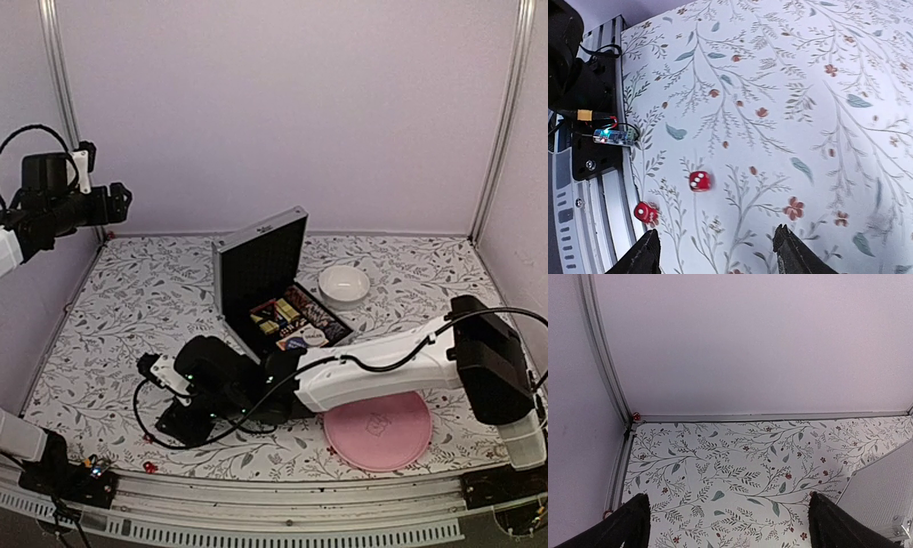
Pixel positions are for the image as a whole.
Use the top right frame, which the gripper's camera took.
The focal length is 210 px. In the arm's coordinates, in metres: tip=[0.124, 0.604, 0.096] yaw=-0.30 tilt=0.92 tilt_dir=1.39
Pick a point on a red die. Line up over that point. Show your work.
Red die: at (700, 182)
Spot straight below the gripper: (733, 236)
Offset right in the picture: about -0.025 m
Offset up in the picture: about 0.047 m
Picture right, in the arm's axes = (cos(yaw), sin(yaw)) = (cos(-0.30), sin(-0.30)) = (0.955, -0.296)
Picture up, in the arm's axes = (-sin(yaw), cos(yaw)) = (0.296, 0.955)
Move = offset right * picture right + offset up * picture up = -0.025 * (0.955, -0.296) + 0.047 * (0.296, 0.955) = (-0.010, 0.052) m
Target = tip + move = (0.124, 0.604) + (-0.010, 0.052) = (0.114, 0.656) m
Length of the move = sqrt((-0.010)^2 + 0.052^2) = 0.053 m
Lined up already (within 0.02 m)? 0.053 >= 0.02, so no
